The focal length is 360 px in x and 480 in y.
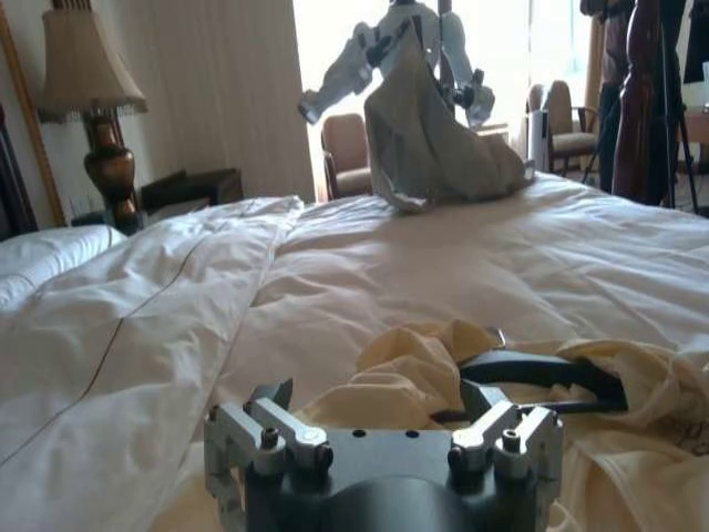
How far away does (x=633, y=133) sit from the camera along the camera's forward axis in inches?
47.10

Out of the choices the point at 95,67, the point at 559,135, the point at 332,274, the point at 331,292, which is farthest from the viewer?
the point at 559,135

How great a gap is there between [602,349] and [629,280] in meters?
0.27

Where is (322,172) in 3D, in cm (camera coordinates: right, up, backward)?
(-36.2, 68.8, -344.8)

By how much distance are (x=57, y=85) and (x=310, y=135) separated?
1890 mm

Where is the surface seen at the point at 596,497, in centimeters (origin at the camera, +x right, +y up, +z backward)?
(20.5, -15.0, -31.0)

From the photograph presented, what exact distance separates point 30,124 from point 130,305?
4.826 feet

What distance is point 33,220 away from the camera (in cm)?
145.7

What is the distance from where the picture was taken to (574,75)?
425.7 centimetres

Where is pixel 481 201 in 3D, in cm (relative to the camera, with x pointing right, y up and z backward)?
(41.1, 17.1, -122.5)

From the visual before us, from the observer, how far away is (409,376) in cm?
42.5

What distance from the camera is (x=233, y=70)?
9.906 ft

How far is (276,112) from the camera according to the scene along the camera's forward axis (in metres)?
3.11

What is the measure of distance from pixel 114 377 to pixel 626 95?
5.072ft

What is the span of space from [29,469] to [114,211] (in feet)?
5.59

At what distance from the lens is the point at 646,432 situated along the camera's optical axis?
1.154ft

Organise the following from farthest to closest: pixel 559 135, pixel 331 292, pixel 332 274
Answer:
pixel 559 135, pixel 332 274, pixel 331 292

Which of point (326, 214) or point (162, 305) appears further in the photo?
point (326, 214)

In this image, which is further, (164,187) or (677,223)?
(164,187)

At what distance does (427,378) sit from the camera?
41.9 centimetres

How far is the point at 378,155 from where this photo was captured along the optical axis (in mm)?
1287

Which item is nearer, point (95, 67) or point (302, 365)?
point (302, 365)

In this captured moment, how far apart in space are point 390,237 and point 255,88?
252.9cm
